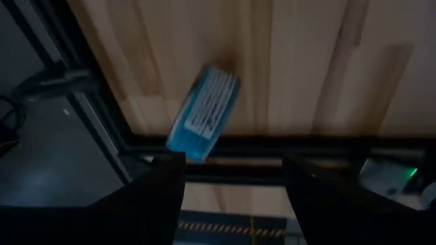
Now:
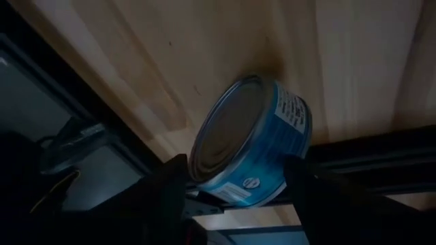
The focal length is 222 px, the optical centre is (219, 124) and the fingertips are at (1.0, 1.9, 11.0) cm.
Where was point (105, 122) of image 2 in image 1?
[90, 68]
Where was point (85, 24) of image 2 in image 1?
out of view
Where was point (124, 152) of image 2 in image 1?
[99, 106]
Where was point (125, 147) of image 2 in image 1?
[102, 100]
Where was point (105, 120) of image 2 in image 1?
[89, 68]
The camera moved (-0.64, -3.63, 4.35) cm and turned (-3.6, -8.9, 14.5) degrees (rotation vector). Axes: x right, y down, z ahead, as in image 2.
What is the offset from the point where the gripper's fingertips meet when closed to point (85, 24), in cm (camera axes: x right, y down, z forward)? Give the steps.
Same point in image 1: out of view, so can't triangulate
Estimated depth ≈ 14.4 cm
Right of the camera ≈ -8.8 cm
Down from the camera ≈ -6.6 cm
Offset = (right, down, depth) - fingertips = (-8.8, -6.6, 14.4) - (1.0, 1.9, 11.0) = (-9.8, -8.5, 3.4) cm
Between the fingers? no
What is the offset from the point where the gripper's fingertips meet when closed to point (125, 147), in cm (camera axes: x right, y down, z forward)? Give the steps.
Same point in image 1: (102, 100)
Lens distortion: small
With the camera's turn undone = (102, 100) rotated by (3.6, 8.9, -14.5) degrees = (139, 112)
Parallax in y = 112 - 147 = -35 px
Pixels from centre = 112 - 124 = -12 px
Depth = (focal length × move down - pixels from centre × move ahead) / parallax = (222 × (-3.63) - (-12) × 4.35) / (-35) = (-805.86 - (-52.2)) / (-35) = -753.66 / (-35) = 21.5 cm
Right of the camera = (x - centre x) × depth / focal length = (125 - 219) × 21.5 / 222 = -9.1 cm
Down from the camera = (y - centre y) × depth / focal length = (147 - 124) × 21.5 / 222 = 2.2 cm
Offset = (right, down, depth) - fingertips = (-9.1, 2.2, 21.5) - (1.0, 1.9, 11.0) = (-10.1, 0.3, 10.5) cm
Between the fingers? no
